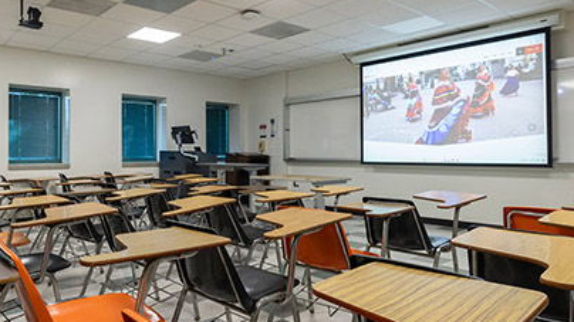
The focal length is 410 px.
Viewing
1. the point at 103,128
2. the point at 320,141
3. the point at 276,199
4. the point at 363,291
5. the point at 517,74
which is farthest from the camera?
the point at 320,141

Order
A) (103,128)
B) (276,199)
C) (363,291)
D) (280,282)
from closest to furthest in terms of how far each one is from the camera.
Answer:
(363,291) → (280,282) → (276,199) → (103,128)

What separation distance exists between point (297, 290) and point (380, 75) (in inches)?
192

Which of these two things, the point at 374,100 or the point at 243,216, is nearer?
the point at 243,216

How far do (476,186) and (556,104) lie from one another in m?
1.48

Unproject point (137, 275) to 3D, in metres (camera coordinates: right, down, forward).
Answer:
(-1.38, 1.04, 3.53)

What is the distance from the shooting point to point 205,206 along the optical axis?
3086 mm

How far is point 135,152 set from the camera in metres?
7.96

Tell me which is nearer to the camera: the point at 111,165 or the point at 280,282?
the point at 280,282

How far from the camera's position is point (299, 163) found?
28.9 ft

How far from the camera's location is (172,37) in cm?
605

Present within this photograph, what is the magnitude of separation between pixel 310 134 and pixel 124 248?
6881 millimetres

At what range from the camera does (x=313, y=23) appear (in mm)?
5703

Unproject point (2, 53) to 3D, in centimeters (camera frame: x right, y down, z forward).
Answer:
(-467, -177, 592)

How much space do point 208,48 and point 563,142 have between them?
206 inches

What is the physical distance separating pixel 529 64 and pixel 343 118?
3073mm

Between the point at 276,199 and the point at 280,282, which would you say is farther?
the point at 276,199

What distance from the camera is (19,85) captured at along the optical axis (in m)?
6.15

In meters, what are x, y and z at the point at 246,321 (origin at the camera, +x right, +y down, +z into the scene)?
(-0.30, 1.08, 2.76)

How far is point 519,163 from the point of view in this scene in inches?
239

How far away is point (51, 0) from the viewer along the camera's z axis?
14.2 ft

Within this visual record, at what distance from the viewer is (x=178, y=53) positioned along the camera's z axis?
697cm

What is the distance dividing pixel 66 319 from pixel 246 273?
3.31 feet
